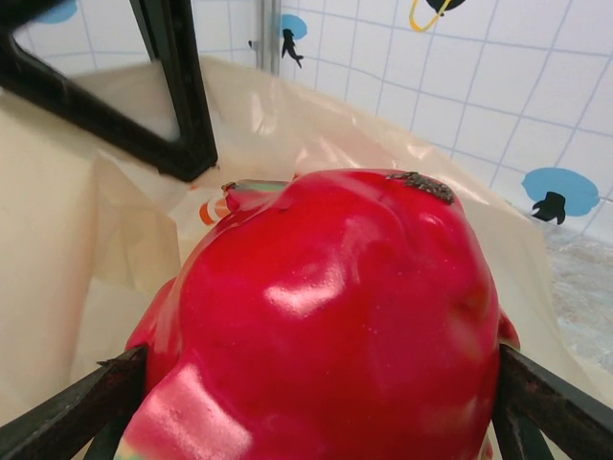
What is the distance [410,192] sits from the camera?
8.8 centimetres

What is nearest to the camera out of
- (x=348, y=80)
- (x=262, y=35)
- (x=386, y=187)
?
(x=386, y=187)

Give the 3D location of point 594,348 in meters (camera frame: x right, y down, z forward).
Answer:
(0.233, 0.097, 0.304)

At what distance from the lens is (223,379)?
68 millimetres

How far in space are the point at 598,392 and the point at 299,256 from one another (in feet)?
1.010

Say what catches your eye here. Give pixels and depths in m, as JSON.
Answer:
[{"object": "red fruit", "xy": [335, 326], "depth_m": 0.069}]

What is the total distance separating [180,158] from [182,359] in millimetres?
73

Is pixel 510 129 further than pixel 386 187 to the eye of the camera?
Yes

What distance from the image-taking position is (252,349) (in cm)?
6.8

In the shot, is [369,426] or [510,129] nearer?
[369,426]

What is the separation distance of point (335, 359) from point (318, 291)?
0.013 meters

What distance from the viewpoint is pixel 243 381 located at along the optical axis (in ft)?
0.221

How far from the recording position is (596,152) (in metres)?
0.452

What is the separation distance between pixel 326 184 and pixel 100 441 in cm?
7.5

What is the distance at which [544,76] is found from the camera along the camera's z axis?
462 mm

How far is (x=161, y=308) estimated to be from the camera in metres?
0.090

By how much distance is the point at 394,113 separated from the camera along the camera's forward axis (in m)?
0.625

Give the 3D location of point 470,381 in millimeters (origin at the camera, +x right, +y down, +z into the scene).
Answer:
(33, 31, 76)
